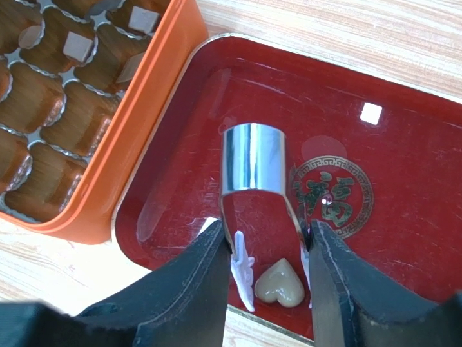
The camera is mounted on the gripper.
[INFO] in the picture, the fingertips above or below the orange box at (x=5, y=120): Below
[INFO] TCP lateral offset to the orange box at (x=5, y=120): 17 cm to the left
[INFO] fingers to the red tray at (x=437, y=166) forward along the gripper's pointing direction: 9 cm
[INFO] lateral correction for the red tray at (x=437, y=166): Right
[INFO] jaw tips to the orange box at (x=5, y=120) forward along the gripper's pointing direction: 12 cm
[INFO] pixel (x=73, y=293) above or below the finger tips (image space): Below
